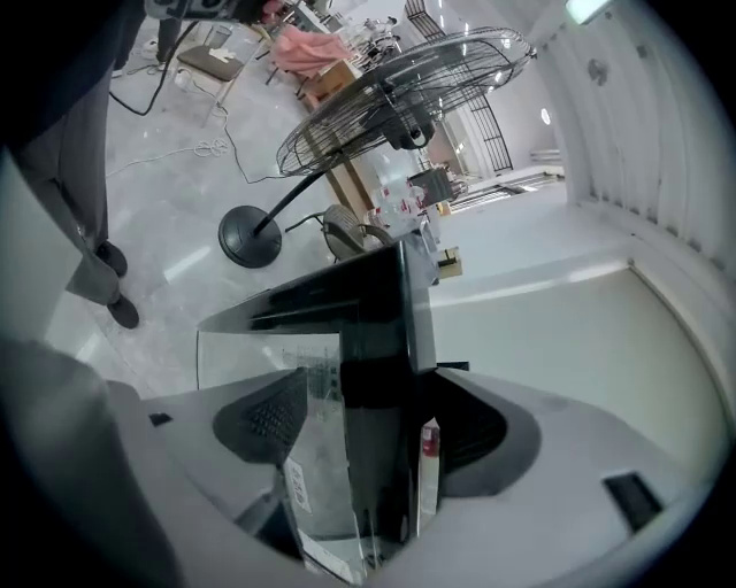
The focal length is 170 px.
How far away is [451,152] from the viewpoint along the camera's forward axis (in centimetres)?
534.6

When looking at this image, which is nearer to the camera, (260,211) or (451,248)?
(260,211)

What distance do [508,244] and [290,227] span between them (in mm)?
1959

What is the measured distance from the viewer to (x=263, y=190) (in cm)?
105.3

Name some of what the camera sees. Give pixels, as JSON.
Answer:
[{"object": "red bottle", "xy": [428, 453]}]

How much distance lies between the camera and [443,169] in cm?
220.9

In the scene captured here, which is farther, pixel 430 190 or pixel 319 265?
pixel 430 190

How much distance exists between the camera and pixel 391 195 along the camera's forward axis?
1.91m

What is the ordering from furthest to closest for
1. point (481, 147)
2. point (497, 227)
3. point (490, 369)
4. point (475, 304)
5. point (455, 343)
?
point (481, 147) → point (497, 227) → point (475, 304) → point (455, 343) → point (490, 369)

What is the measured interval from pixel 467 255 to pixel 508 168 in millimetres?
6993

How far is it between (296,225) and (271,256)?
0.28 meters

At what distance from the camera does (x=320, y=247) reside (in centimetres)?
145.5

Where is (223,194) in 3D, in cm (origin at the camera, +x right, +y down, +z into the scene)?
(-90.4, -58.0, 80.4)

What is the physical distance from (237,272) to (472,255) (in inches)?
76.44

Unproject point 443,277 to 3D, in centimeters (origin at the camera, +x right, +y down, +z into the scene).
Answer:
(64.8, -10.4, 149.7)

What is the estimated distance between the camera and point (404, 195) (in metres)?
1.83

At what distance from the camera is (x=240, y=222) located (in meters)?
0.86

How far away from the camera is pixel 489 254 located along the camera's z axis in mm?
1464
